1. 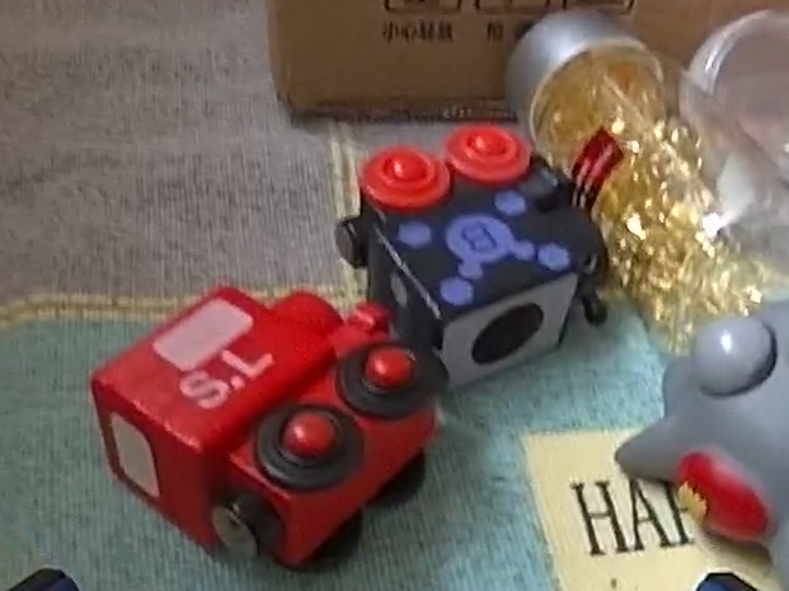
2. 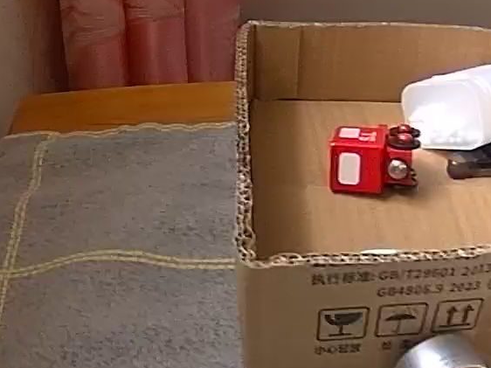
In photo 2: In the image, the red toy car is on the right.
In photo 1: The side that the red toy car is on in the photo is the left.
